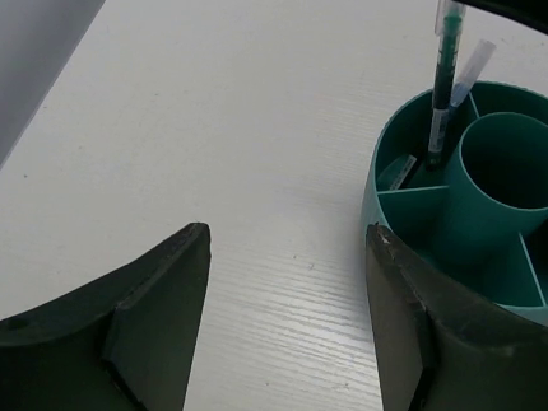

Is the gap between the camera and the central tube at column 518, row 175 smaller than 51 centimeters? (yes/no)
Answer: yes
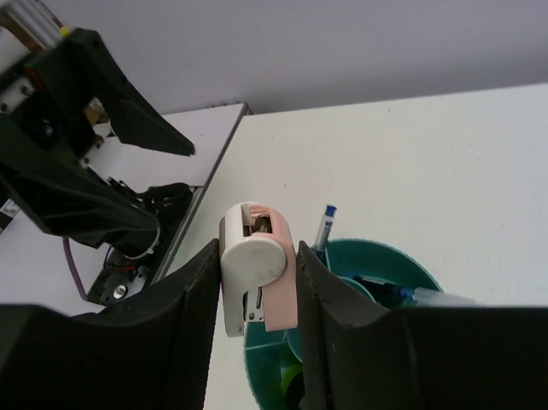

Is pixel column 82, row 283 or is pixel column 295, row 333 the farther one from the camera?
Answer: pixel column 82, row 283
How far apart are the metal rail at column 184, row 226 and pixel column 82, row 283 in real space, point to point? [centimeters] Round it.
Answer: ~17 centimeters
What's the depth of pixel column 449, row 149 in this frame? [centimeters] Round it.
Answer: ~40 centimeters
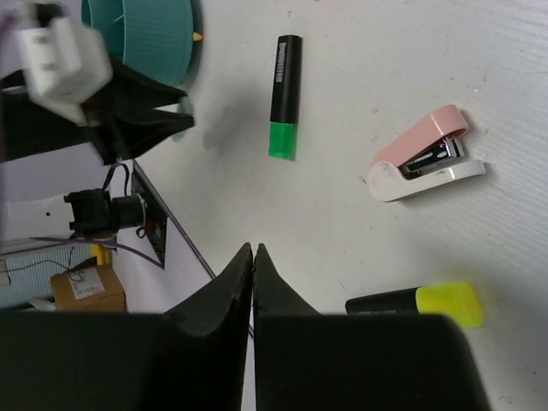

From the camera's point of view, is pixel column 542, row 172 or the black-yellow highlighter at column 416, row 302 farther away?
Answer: the black-yellow highlighter at column 416, row 302
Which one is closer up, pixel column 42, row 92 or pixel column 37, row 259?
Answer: pixel column 42, row 92
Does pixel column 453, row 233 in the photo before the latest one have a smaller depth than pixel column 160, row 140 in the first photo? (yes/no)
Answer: yes
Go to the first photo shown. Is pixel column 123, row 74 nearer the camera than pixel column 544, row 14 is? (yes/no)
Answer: no
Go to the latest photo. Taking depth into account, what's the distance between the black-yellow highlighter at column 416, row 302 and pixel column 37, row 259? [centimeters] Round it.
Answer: ~111 centimeters
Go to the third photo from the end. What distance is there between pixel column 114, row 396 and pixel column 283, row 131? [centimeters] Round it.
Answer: ~35 centimeters
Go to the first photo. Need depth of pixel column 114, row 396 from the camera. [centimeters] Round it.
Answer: ~8 centimeters
